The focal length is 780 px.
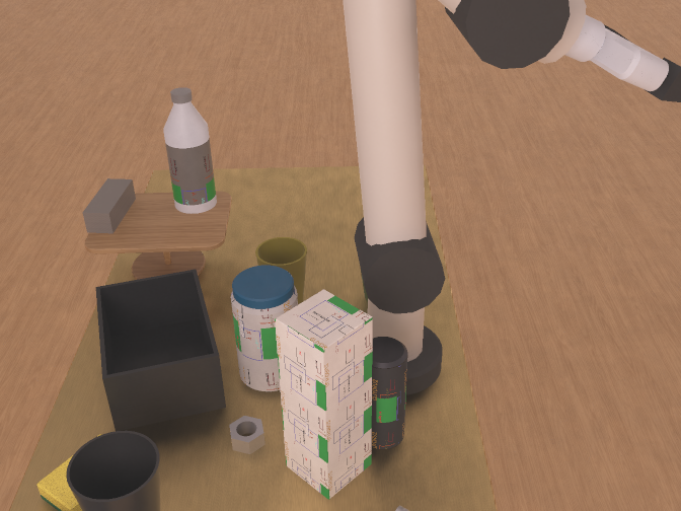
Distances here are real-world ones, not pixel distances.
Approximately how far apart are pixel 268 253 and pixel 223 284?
12.5 cm

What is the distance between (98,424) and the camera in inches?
37.37

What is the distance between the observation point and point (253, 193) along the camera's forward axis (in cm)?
143.3

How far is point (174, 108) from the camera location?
1.12 m

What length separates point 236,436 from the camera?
0.90m

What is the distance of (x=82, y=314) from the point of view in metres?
2.16

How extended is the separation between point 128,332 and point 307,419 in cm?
39.3

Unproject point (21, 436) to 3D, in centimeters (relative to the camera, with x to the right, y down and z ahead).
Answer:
(-74.0, 42.0, 177.6)

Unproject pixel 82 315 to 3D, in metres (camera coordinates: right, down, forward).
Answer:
(-0.724, 0.169, 2.153)

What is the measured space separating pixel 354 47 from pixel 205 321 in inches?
16.10

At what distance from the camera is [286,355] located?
786 millimetres

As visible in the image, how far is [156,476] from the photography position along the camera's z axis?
757 mm

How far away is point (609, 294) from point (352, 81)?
1611 mm

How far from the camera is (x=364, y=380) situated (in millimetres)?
809

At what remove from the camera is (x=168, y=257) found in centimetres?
121.9

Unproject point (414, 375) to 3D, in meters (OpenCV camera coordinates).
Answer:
(0.092, 0.149, 0.969)

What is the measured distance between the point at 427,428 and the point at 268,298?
0.814 ft

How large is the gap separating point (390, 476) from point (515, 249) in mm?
1616
